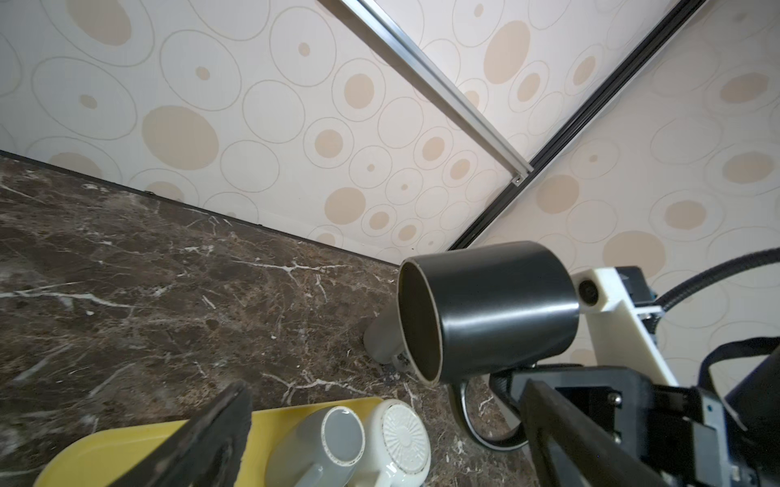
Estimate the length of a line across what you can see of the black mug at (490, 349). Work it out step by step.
Physical size: about 10.7 cm
Endpoints: (410, 361), (574, 337)
Apparent size = sqrt((574 - 410)^2 + (361 - 337)^2) = 166 px
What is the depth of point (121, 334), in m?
0.310
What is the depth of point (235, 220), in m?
0.554
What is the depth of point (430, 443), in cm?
46.9
